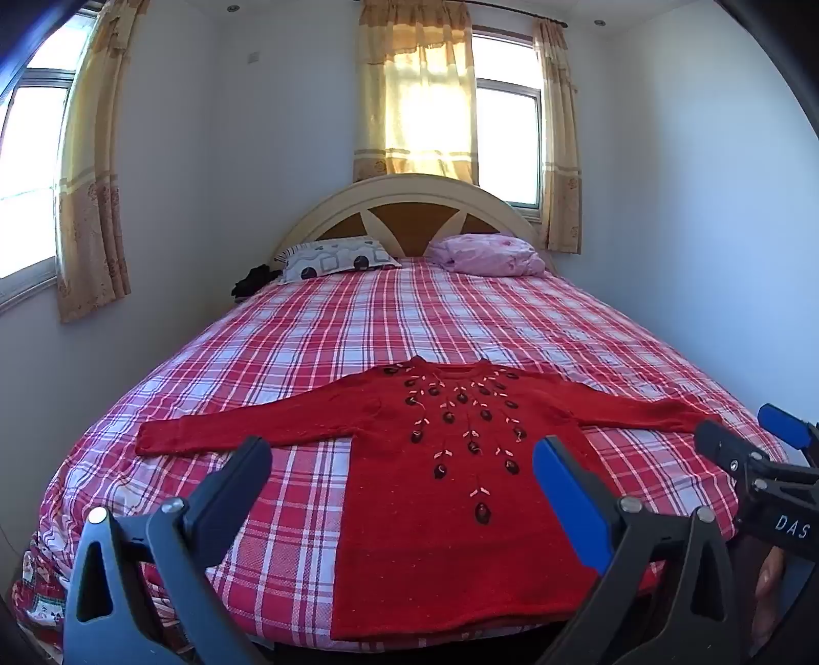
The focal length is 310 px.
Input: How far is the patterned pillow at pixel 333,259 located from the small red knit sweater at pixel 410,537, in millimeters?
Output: 1402
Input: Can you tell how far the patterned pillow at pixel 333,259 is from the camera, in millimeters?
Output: 1489
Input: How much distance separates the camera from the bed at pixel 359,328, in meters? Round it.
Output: 0.87
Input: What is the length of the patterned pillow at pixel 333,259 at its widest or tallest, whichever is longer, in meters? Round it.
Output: 0.52
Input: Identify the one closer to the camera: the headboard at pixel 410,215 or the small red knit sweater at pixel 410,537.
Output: small red knit sweater
